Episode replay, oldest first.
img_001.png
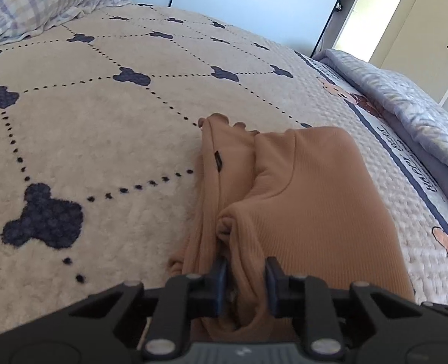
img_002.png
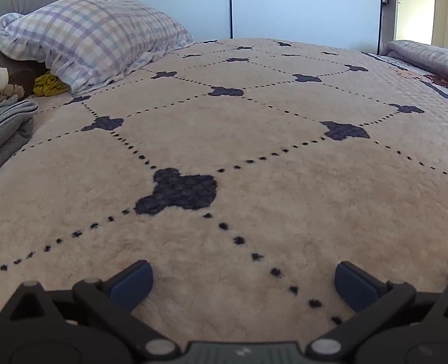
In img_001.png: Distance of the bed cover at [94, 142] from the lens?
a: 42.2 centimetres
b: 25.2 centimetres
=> b
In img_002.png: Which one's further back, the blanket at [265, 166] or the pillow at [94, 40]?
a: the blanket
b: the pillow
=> b
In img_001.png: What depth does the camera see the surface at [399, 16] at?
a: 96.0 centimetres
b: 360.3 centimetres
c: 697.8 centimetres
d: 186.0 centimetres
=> d
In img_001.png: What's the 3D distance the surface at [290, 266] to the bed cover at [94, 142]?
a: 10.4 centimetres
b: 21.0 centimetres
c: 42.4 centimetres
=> b
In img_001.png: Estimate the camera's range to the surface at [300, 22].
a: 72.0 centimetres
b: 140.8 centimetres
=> b
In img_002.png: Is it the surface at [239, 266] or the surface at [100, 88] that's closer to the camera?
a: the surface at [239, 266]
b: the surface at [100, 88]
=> a
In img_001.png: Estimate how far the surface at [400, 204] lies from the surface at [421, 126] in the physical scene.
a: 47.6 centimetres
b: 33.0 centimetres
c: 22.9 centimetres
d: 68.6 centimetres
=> b
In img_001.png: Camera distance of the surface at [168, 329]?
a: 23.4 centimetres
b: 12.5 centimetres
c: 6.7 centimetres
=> c
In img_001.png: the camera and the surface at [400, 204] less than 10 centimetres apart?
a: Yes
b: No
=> b
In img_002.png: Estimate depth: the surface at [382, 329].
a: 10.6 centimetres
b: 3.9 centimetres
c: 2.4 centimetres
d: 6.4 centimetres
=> d
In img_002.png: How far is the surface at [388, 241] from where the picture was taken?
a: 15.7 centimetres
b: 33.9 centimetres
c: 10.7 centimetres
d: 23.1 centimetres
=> a
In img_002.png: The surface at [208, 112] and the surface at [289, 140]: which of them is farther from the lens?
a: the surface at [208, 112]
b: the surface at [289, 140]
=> a
